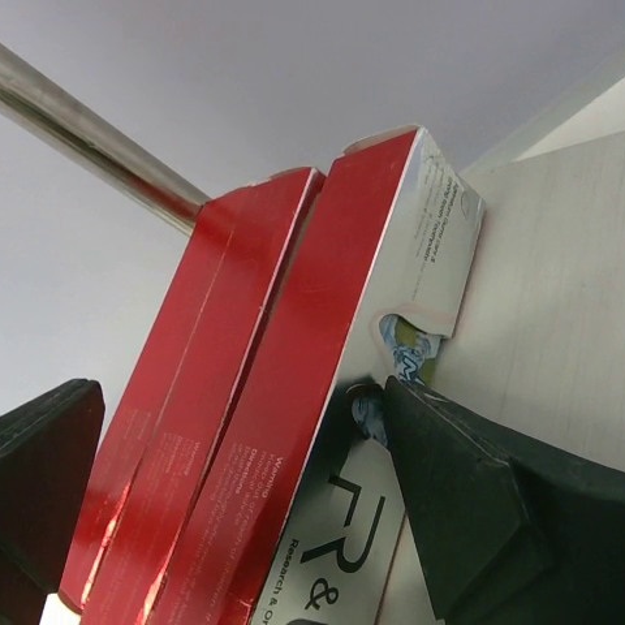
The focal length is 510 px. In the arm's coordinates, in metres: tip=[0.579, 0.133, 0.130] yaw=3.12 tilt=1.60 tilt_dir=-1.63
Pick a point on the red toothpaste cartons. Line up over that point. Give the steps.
Red toothpaste cartons: at (261, 391)
Spot straight below the gripper: (271, 394)
Offset right in the image ~ -0.004 m
Offset up in the image ~ 0.003 m
Image right, in the arm's axes = (cos(yaw), sin(yaw)) = (cos(3.12), sin(3.12)) = (-1.000, 0.022)
Image up, in the arm's axes = (-sin(yaw), cos(yaw)) = (-0.022, -1.000)
Move = offset right * image right + offset up * image up = -0.004 * (-1.000, 0.022) + 0.003 * (-0.022, -1.000) = (0.004, -0.003) m
Goal = tip + move = (0.579, 0.133) + (0.004, -0.003) = (0.583, 0.130) m
Distance to move = sqrt(0.004**2 + (-0.003)**2) = 0.005 m
Lined up already (within 0.02 m)? 0.005 < 0.02, so yes
